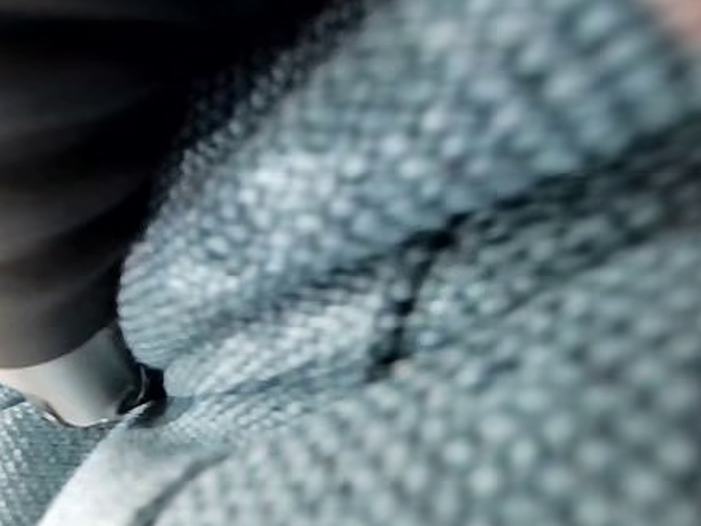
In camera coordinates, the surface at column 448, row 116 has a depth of 7.0 centimetres.
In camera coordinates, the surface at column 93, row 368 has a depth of 6.8 centimetres.
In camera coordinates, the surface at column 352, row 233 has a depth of 8.6 centimetres.
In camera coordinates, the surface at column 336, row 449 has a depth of 7.5 centimetres.
